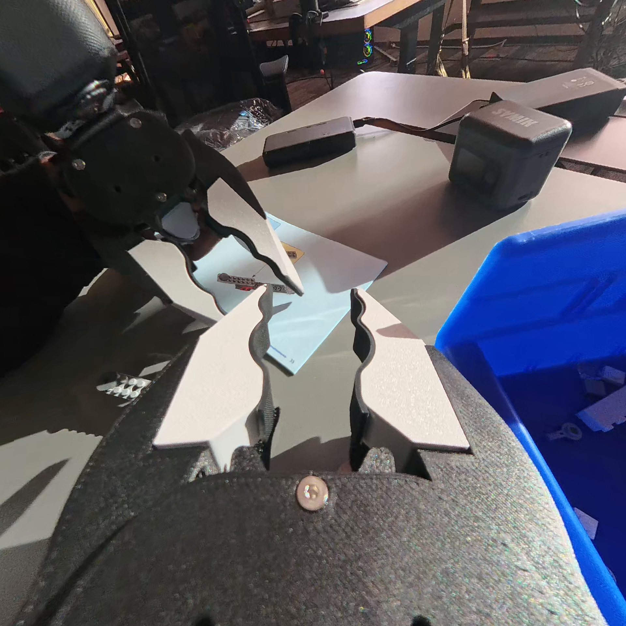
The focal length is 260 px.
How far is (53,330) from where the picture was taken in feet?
0.868

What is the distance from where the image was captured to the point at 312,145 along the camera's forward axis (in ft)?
1.160

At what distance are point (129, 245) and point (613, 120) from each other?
47.7cm

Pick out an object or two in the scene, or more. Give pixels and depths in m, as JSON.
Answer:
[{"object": "flat black box", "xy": [308, 139], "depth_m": 0.354}, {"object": "page", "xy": [315, 305], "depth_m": 0.221}, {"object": "blue bin", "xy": [528, 305], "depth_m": 0.111}]

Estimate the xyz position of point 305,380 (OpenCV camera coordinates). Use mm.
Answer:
(-5, 47, 185)

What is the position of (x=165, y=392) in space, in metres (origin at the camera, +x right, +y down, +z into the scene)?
(-0.042, 0.022, 0.074)

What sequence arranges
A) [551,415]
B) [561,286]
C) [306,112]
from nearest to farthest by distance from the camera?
[561,286] < [551,415] < [306,112]

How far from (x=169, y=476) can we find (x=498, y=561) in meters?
0.063

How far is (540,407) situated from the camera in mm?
145

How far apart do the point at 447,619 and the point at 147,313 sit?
288 mm

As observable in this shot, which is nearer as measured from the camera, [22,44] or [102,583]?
[102,583]

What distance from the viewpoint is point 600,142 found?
0.862 ft

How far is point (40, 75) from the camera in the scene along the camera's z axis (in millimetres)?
83

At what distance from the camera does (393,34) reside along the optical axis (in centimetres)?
328.2

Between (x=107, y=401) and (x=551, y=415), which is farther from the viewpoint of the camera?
(x=107, y=401)

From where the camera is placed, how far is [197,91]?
104.1 cm

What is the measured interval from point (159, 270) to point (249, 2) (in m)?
1.121

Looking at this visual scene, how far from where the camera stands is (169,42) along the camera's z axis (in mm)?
956
